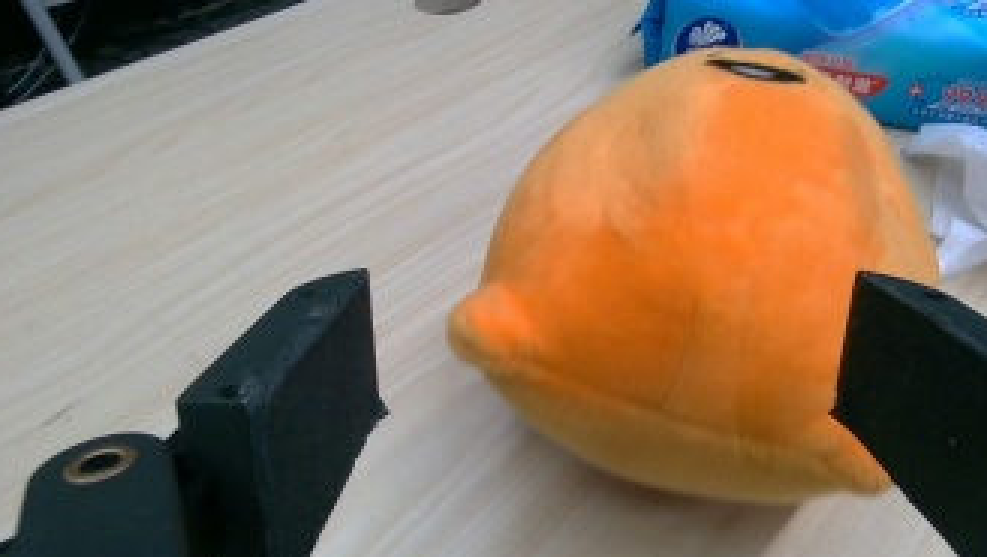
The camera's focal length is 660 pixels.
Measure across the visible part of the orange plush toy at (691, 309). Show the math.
Physical size ~ 12.6 cm
Edges: (649, 481), (754, 52)
Size in the image = sqrt((754 - 649)**2 + (481 - 52)**2) = 442 px
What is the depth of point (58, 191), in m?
0.327
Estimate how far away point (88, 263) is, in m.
0.288
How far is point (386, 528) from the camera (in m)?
0.198
